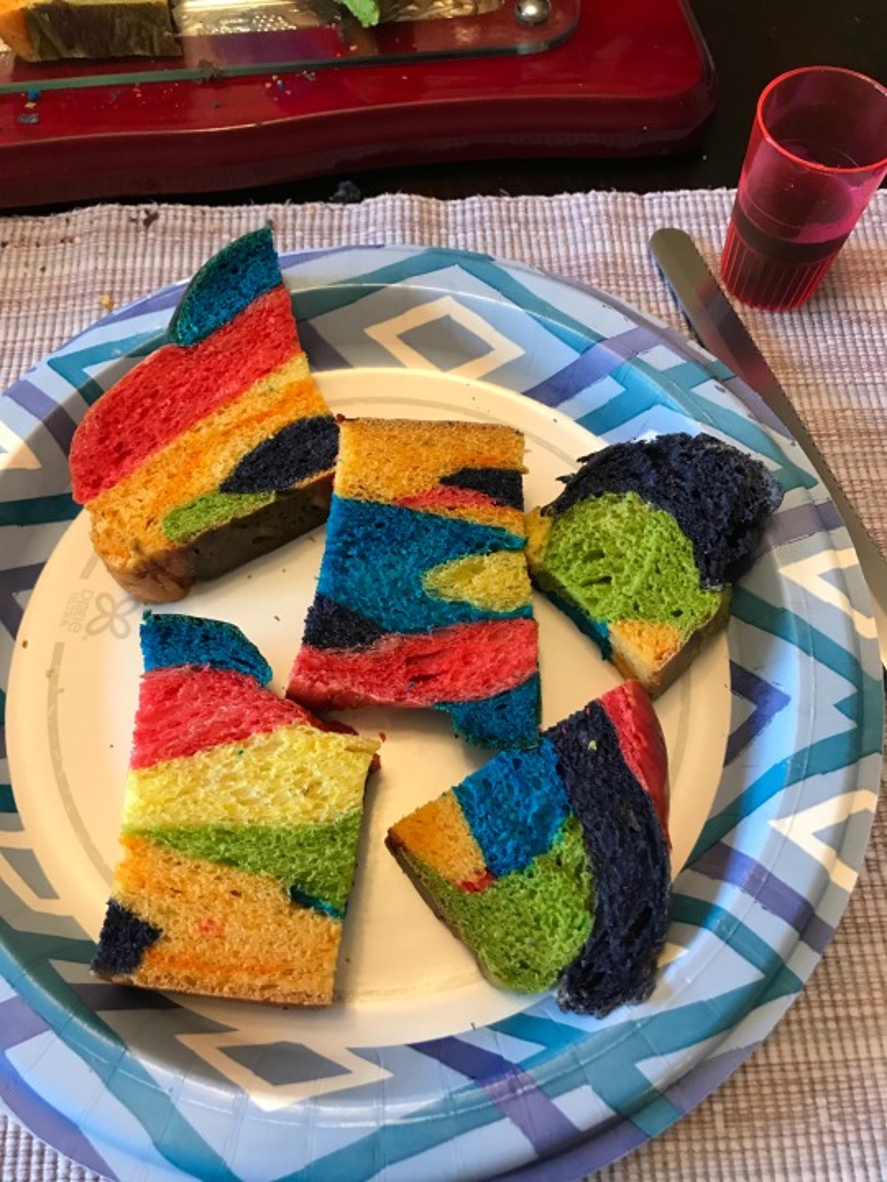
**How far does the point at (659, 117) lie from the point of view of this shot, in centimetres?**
Looks like 54.4 centimeters.

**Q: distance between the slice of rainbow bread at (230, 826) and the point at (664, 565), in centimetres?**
My estimate is 15.1 centimeters.

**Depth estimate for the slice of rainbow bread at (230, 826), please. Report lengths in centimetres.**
About 38.9 centimeters.

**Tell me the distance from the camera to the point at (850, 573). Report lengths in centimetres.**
42.5 centimeters.

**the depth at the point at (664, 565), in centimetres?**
Roughly 42.4 centimeters from the viewpoint.

